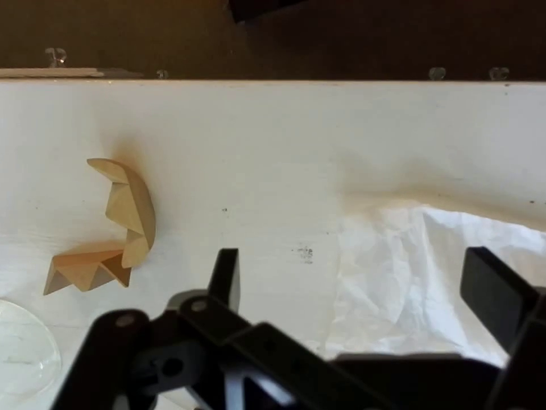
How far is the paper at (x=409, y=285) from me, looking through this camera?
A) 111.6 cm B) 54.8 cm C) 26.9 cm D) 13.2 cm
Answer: C)
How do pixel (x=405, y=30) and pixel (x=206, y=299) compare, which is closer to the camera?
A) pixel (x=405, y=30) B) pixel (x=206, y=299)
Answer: B)
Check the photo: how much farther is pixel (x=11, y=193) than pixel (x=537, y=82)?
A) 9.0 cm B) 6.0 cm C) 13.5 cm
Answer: B)
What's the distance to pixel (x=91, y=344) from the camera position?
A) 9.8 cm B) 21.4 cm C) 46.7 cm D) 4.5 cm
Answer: A)
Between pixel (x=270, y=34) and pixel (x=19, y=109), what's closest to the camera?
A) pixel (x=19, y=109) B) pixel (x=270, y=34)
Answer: A)
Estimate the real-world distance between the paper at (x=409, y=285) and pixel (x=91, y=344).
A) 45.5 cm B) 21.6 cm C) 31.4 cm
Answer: B)
